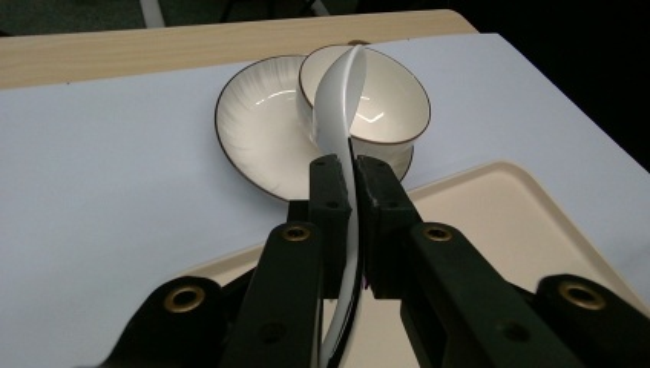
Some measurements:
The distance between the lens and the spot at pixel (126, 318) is 8.5 in.
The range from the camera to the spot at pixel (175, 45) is 15.4 in.
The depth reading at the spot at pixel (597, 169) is 16.0 in.
